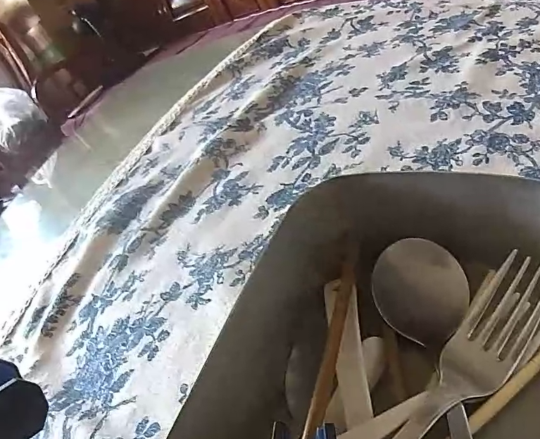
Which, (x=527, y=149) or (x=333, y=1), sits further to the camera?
(x=333, y=1)

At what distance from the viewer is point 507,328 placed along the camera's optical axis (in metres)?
0.140

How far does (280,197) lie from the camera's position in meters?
0.294

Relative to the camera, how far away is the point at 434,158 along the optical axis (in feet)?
0.842

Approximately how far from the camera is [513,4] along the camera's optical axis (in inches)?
16.25

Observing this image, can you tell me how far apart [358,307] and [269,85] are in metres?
0.318

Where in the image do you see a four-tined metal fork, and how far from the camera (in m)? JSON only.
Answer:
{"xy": [498, 335], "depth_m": 0.143}

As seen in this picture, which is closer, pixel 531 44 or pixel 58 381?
pixel 58 381

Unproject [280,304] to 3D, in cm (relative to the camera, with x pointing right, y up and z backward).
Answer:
(0.4, -3.4, -17.5)

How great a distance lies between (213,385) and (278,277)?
0.052 metres

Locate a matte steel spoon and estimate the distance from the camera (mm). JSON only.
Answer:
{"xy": [420, 286], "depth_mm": 177}

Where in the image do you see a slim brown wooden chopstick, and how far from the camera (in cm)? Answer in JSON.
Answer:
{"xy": [339, 335], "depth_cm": 16.4}

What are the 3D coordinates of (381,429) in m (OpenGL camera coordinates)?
(0.037, -0.069, -0.128)

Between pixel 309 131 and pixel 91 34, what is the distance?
5.339ft

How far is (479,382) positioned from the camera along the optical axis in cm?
13.4

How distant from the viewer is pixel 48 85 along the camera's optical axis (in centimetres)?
153.6

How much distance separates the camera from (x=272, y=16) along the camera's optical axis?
127.5 centimetres

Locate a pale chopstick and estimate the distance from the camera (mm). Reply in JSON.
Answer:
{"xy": [508, 385], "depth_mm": 129}

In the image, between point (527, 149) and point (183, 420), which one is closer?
point (183, 420)

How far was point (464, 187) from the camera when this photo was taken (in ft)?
0.518

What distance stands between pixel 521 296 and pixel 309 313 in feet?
0.304
